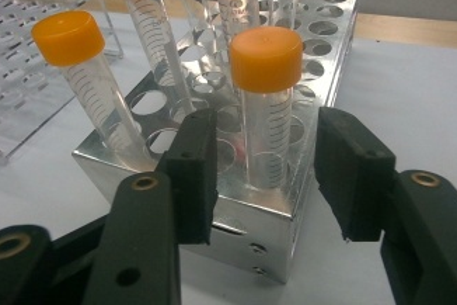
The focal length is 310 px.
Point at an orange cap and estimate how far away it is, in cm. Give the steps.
Position in the image: (66, 34)
Edges: (41, 51), (95, 24)
Span in the image = √((95 - 41)² + (51 - 24)²) = 60 px
True span ≈ 2.0 cm
Distance = focal length × true span / span in the image = 310 × 2.0 / 60 = 10.3 cm
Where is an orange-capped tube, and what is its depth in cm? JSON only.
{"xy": [267, 47], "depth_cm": 8.1}
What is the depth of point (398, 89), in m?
0.262
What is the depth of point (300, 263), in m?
0.169
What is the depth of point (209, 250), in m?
0.165
